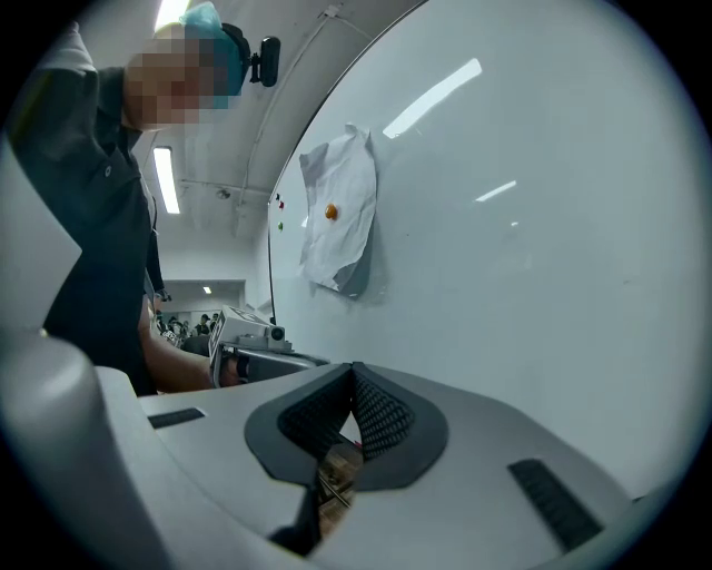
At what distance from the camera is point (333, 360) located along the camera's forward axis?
323mm

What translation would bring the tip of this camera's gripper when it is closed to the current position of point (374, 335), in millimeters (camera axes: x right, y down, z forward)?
(33, 23, 130)

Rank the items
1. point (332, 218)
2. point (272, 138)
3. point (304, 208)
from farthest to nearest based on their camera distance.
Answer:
point (272, 138) > point (304, 208) > point (332, 218)

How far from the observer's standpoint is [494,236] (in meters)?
0.122

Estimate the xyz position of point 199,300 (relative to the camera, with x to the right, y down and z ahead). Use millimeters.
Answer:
(-3741, 400, 3162)

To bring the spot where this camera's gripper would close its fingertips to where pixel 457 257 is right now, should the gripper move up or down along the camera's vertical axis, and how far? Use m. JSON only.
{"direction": "up", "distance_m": 0.078}

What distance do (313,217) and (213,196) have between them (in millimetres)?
2783

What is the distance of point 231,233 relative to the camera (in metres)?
3.014

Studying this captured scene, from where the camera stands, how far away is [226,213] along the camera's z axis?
2.360 m

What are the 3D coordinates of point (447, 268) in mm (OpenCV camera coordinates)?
(92, -15, 157)

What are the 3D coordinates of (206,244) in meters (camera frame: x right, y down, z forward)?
(-2.964, -0.771, 2.642)

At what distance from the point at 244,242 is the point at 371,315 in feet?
12.975

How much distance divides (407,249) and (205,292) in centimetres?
481.3

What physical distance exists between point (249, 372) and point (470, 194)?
0.900 feet

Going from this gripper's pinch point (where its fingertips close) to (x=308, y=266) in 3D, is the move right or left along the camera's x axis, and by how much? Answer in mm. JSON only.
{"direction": "left", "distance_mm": 97}

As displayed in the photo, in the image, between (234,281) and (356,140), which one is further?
(234,281)

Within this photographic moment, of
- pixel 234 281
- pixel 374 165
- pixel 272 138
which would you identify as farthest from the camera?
pixel 234 281

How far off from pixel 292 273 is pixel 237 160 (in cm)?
212.4

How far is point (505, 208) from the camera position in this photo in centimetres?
11.1

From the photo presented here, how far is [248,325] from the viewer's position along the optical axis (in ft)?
0.643

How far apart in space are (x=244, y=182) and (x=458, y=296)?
2697 millimetres

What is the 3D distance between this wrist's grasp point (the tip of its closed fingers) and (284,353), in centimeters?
12.3

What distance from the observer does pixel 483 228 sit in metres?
0.128

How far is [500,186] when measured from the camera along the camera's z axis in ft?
0.364

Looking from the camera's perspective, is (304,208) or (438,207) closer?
(438,207)

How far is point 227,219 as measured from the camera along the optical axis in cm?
255.2

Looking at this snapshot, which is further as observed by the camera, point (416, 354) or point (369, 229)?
point (369, 229)
